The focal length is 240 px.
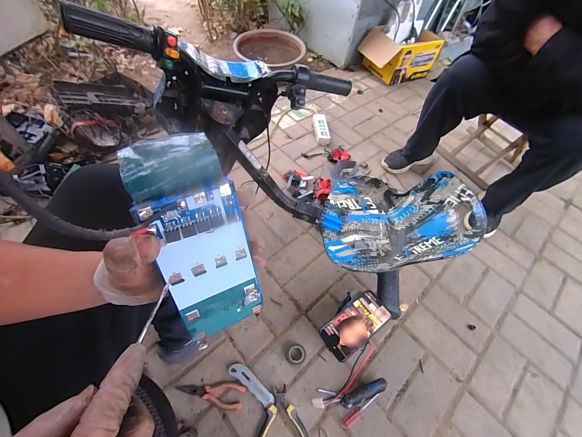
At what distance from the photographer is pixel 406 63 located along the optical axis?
1.348m

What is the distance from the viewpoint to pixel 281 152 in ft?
3.513

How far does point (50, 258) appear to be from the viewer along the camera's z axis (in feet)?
0.771

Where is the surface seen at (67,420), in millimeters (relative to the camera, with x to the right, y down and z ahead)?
(-135, 121, 147)

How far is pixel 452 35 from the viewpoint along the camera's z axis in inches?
71.62

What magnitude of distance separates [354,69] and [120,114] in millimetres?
1316

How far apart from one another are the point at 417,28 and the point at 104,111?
1677 millimetres

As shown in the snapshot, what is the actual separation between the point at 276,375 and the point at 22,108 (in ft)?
4.907

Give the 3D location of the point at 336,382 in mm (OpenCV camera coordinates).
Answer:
(114, 409, 612)

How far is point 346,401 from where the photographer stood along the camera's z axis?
0.567 metres

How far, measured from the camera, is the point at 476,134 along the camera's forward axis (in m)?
1.059

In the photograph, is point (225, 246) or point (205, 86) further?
point (205, 86)

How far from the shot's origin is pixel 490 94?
68.7 cm

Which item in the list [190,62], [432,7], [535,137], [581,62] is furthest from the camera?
[432,7]

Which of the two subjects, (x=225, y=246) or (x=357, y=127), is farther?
(x=357, y=127)

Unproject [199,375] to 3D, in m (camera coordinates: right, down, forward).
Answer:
(-0.224, 0.385, 0.598)

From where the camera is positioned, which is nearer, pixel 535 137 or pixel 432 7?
pixel 535 137

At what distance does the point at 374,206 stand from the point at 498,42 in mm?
522

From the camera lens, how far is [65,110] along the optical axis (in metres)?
0.933

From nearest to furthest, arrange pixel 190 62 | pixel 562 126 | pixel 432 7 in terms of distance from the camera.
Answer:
pixel 190 62, pixel 562 126, pixel 432 7

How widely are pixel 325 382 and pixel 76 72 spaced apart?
175.3 centimetres

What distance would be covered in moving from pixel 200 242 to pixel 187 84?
0.438 meters

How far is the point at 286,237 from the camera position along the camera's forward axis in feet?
2.753
